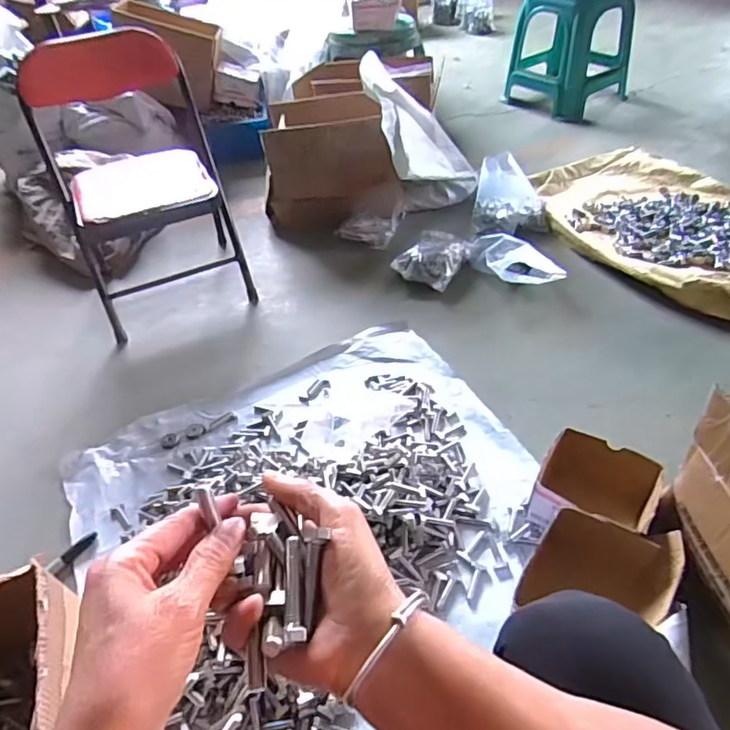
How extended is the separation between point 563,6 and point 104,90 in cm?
141.9

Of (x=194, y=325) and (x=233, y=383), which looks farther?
(x=194, y=325)

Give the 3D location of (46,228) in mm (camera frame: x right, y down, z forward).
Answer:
(-855, -367, 1470)

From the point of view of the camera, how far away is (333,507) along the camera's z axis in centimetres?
30.2

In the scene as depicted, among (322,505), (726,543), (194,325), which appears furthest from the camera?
(194,325)

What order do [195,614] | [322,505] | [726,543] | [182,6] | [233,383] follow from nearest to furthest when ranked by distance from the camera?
1. [195,614]
2. [322,505]
3. [726,543]
4. [233,383]
5. [182,6]

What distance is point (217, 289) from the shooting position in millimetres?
1343

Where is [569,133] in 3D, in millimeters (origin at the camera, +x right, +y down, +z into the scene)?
(695, -786, 1861)

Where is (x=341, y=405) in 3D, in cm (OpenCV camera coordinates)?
(-4.3, 7.5, 101.5)

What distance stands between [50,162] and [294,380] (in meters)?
0.685

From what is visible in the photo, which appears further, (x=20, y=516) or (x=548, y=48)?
(x=548, y=48)

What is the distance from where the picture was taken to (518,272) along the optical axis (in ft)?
4.062

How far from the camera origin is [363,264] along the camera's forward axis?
1349 millimetres

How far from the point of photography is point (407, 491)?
2.681ft

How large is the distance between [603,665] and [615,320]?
910 mm

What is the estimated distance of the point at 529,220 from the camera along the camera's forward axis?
4.485 feet

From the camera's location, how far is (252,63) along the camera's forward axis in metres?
1.872

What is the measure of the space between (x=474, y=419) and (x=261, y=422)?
0.385 m

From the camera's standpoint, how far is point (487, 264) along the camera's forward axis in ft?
4.059

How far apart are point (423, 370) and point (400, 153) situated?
0.581 meters

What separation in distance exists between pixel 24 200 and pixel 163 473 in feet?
3.354

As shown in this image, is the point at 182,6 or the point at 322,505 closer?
the point at 322,505

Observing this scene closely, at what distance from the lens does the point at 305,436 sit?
91.9 centimetres
